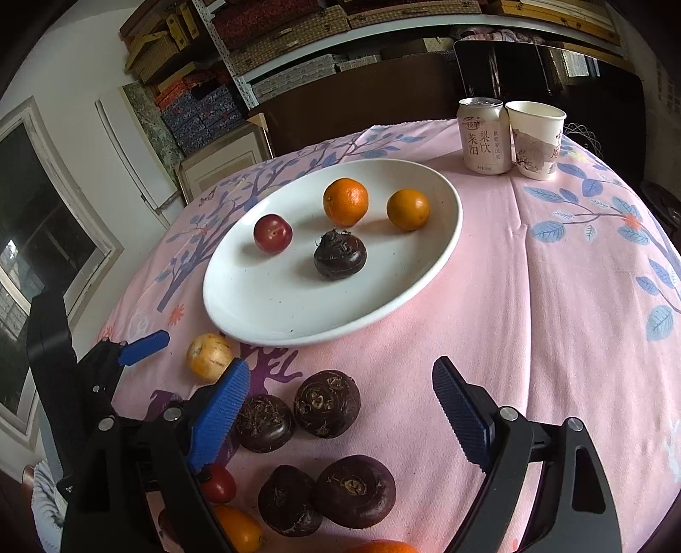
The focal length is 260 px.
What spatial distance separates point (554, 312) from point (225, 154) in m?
1.37

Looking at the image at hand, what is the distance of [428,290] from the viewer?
0.610ft

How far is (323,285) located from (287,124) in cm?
108.1

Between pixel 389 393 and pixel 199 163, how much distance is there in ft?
4.78

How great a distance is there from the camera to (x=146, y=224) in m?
1.10

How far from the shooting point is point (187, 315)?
27.2 cm

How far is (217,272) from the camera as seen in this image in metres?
0.26

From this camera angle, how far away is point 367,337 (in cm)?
18.0

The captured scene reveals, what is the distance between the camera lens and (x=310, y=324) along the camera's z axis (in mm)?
192

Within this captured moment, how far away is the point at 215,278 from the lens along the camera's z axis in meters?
0.25

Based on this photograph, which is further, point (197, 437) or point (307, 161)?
point (307, 161)

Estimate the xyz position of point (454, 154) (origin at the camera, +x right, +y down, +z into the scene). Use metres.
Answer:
(0.157, -0.191, 0.309)

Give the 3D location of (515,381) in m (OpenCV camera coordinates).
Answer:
(0.101, 0.053, 0.122)

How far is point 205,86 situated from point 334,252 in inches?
61.93

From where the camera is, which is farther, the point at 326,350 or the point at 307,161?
the point at 307,161

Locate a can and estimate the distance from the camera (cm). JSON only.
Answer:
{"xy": [484, 135], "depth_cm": 22.0}

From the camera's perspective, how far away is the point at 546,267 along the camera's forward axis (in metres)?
0.15

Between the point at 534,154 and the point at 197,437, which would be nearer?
the point at 197,437
